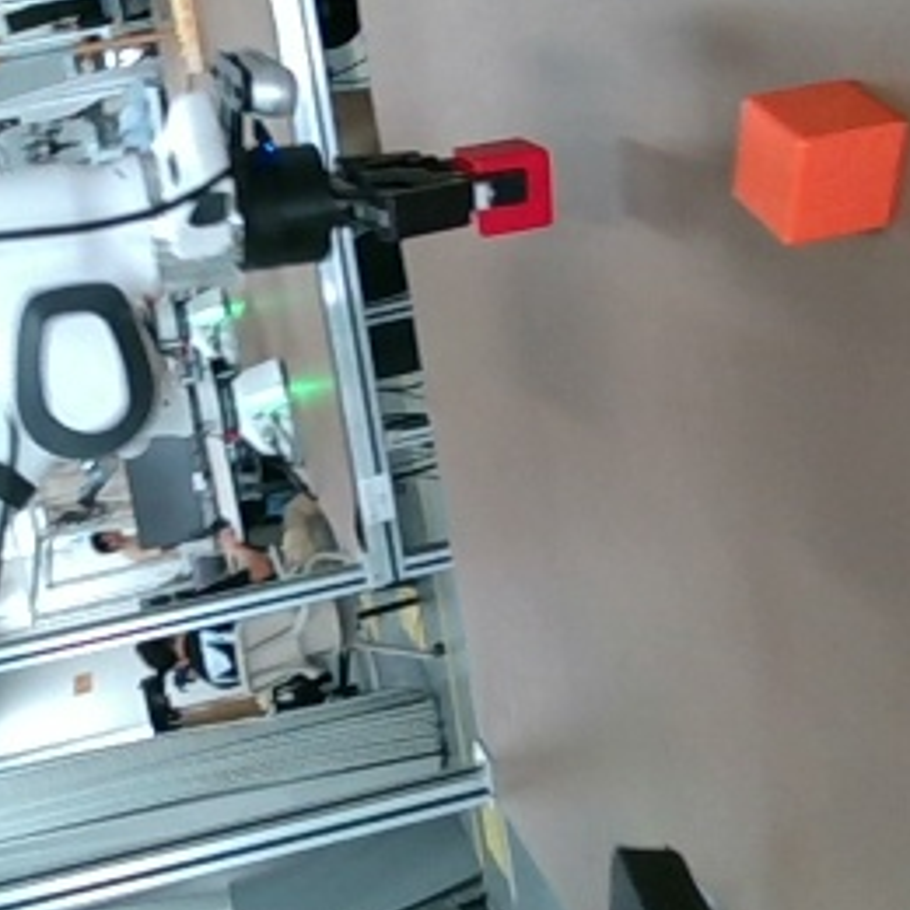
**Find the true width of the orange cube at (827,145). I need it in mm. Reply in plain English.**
Probably around 64 millimetres.

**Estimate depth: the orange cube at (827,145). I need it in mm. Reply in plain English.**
It's 545 millimetres away.

